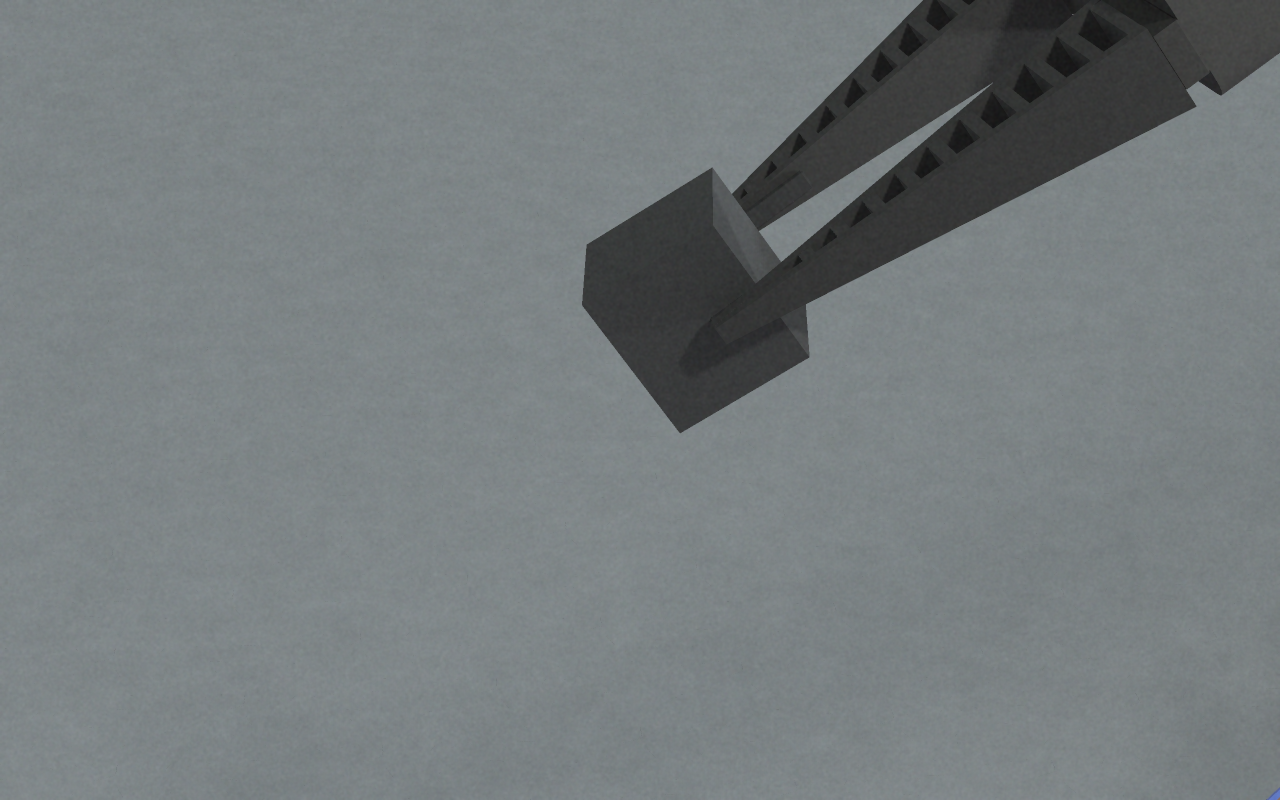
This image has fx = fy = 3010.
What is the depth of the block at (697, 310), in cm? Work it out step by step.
Real span ≈ 4.2 cm
Edges: (638, 213), (748, 392)
Span in pixels = √((748 − 638)² + (392 − 213)²) = 210 px
Distance = focal length × real span ÷ span in pixels = 3010 × 4.2 ÷ 210 = 60.2 cm
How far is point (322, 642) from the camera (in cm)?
298.6
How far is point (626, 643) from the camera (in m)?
2.990
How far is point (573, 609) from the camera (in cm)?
306.2
